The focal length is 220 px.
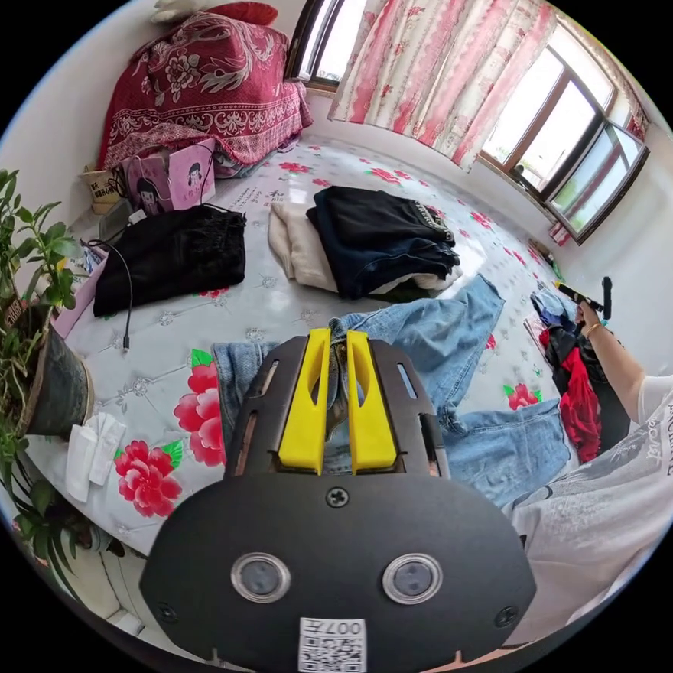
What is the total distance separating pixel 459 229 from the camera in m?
1.027

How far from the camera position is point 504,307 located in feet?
2.549

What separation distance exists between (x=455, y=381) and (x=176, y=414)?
597 mm

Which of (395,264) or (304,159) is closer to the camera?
(395,264)

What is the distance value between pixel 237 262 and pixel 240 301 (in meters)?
0.095

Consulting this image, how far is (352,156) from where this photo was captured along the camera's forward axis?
1.170 metres

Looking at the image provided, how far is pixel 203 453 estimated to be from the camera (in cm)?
30.1

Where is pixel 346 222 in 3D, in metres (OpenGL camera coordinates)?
(0.023, 0.266, -0.459)

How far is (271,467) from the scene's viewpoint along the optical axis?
6.0 centimetres

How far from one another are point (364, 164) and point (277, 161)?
58.5 cm

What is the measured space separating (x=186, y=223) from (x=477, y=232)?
59.96 inches

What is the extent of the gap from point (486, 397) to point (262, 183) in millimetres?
1130

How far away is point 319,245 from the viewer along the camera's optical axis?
528mm

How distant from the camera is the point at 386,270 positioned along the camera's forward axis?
471 millimetres

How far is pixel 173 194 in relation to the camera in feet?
1.432

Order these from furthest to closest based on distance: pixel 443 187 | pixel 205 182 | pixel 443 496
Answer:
pixel 443 187 > pixel 205 182 > pixel 443 496

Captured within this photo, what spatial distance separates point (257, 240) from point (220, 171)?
462 millimetres

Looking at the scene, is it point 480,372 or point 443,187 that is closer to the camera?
point 480,372

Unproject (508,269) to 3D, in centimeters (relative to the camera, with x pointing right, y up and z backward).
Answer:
(103.3, 39.8, -100.7)

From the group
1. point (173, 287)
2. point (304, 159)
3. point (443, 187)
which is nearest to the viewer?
point (173, 287)

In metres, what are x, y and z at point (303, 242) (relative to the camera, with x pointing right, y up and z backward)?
(-0.085, 0.241, -0.521)

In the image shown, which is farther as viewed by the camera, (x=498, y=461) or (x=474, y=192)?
(x=474, y=192)

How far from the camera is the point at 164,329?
1.231ft
